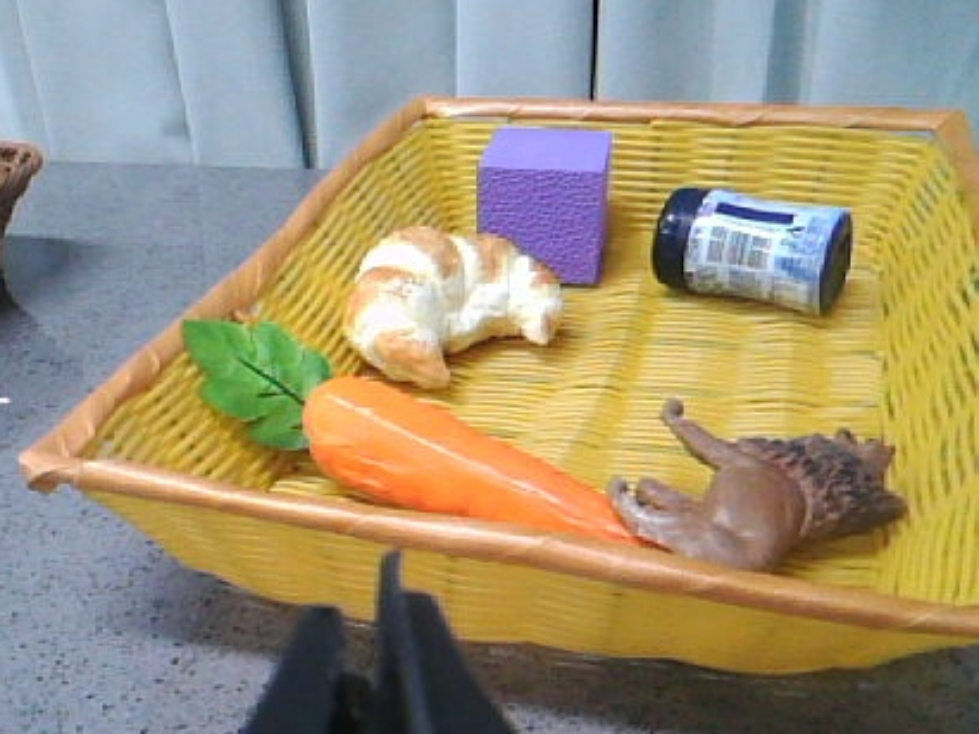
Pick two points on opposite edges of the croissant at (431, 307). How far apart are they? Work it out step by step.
True size: about 9.5 cm
Edges: (349, 298), (557, 322)
Size in the image = sqrt((557 - 349)^2 + (322 - 298)^2) = 209 px
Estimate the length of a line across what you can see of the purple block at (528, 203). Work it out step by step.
True size: about 6.0 cm
Edges: (480, 201), (606, 208)
Size in the image = sqrt((606 - 480)^2 + (208 - 201)^2) = 126 px
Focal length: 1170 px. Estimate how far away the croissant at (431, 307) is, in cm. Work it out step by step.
Depth = focal length * true size / size in the image = 1170 * 9.5 / 209 = 53.2 cm
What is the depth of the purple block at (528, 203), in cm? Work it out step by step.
Depth = focal length * true size / size in the image = 1170 * 6.0 / 126 = 55.7 cm
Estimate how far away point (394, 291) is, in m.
0.51
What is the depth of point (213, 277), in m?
0.66
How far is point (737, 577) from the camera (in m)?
0.30
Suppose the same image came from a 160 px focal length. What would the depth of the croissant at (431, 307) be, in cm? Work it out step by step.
Depth = focal length * true size / size in the image = 160 * 9.5 / 209 = 7.3 cm
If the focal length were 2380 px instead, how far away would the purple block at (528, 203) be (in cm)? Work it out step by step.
Depth = focal length * true size / size in the image = 2380 * 6.0 / 126 = 113.3 cm
